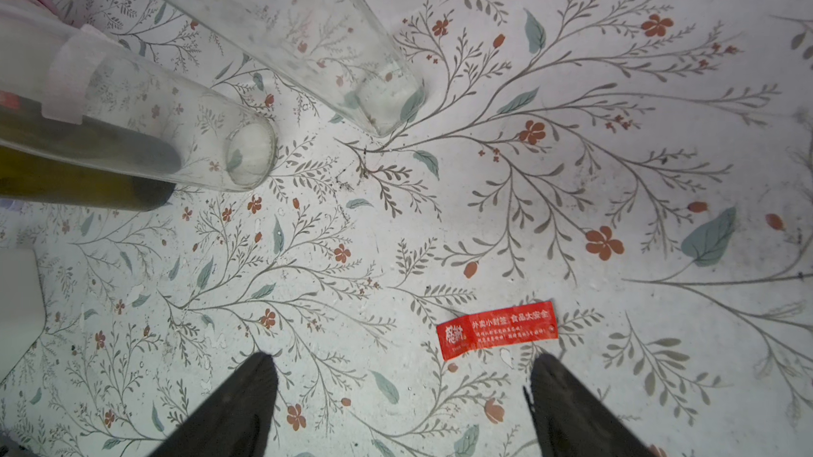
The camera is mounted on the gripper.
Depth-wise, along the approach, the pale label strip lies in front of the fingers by twelve centimetres.
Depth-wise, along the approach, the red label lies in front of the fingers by nine centimetres.
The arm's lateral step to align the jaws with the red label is six centimetres right.
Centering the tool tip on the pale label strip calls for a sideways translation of eighteen centimetres left.
